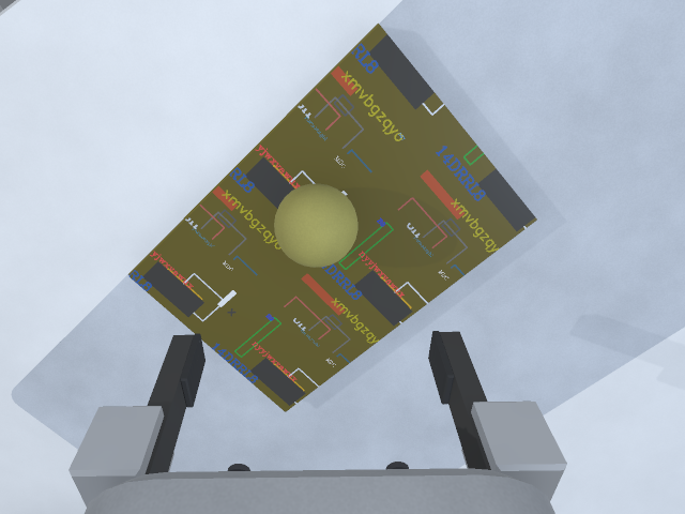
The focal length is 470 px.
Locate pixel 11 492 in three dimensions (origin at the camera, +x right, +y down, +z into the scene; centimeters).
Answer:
(-23.9, 17.0, 32.3)

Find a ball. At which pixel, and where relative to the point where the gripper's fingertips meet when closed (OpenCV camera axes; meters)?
(316, 225), offset (-0.003, -0.044, 0.043)

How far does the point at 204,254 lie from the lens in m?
0.247

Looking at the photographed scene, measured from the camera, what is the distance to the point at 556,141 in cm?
24.2

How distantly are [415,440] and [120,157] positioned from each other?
24.9 cm

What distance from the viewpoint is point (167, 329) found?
0.277 meters

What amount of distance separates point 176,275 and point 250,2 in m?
0.143

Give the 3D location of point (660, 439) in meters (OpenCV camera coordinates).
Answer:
(0.204, 0.118, 0.311)

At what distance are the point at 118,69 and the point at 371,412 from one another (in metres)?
0.245

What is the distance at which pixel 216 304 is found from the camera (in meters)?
0.258

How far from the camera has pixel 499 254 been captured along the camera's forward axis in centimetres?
26.3

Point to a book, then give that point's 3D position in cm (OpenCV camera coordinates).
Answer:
(396, 252), at (2.8, -0.2, 24.9)

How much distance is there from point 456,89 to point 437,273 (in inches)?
3.69

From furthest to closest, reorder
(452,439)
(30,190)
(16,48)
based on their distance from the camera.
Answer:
(452,439) > (30,190) > (16,48)

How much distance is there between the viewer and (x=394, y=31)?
0.727 ft

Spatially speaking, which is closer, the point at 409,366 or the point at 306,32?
the point at 306,32

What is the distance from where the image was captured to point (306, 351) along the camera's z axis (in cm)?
27.0

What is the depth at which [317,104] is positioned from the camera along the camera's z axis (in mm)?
221

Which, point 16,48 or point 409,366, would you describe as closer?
point 16,48
